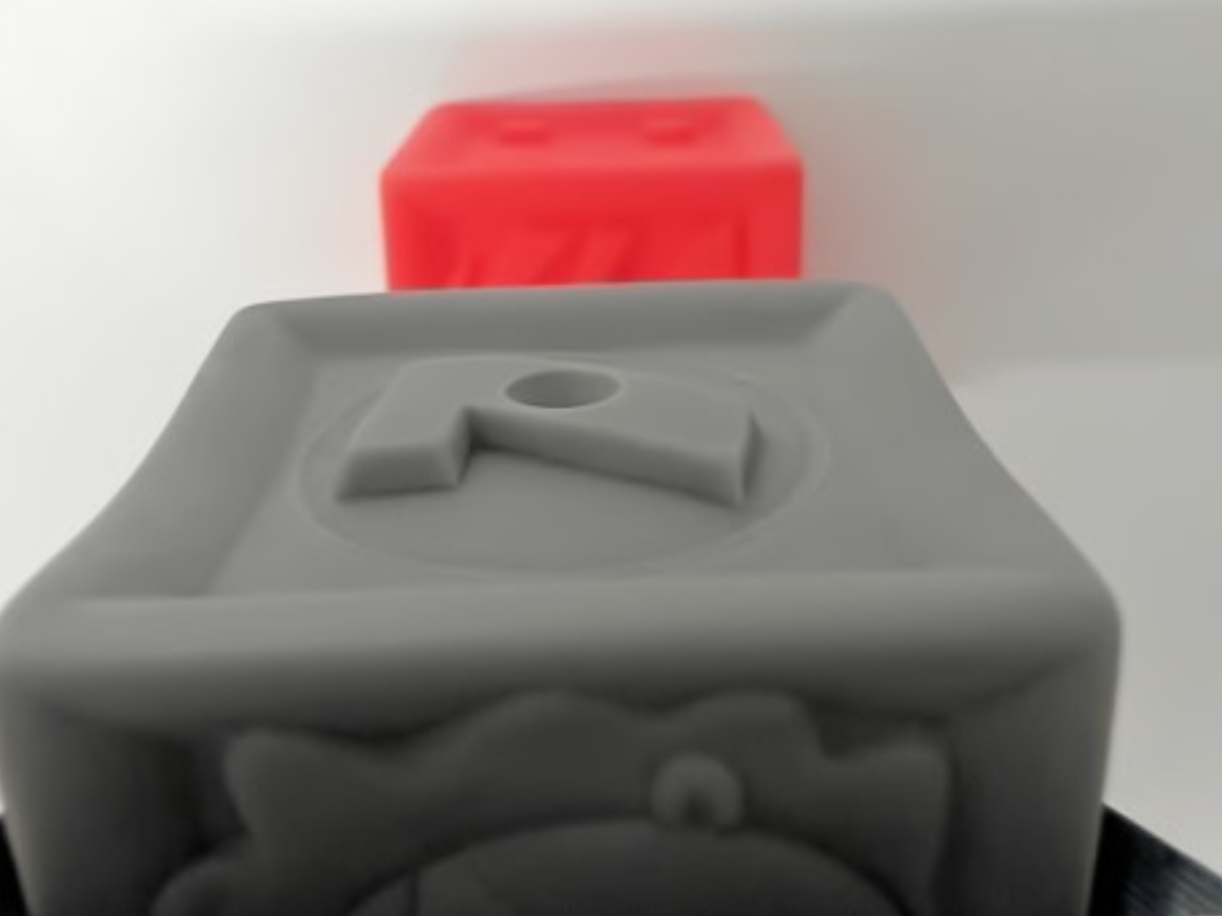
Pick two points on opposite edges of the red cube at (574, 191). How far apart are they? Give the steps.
Physical span ≈ 5.2 cm
Edges: (382, 197), (801, 186)
Span in the image = √((801 - 382)² + (197 - 186)²) = 419 px
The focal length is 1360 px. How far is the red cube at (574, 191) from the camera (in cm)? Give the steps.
Depth = focal length × physical span / span in the image = 1360 × 5.2 / 419 = 16.9 cm
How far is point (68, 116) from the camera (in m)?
0.218
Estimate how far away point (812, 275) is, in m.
0.226
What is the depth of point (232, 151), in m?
0.220
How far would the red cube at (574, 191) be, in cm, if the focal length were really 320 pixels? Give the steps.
Depth = focal length × physical span / span in the image = 320 × 5.2 / 419 = 4.0 cm
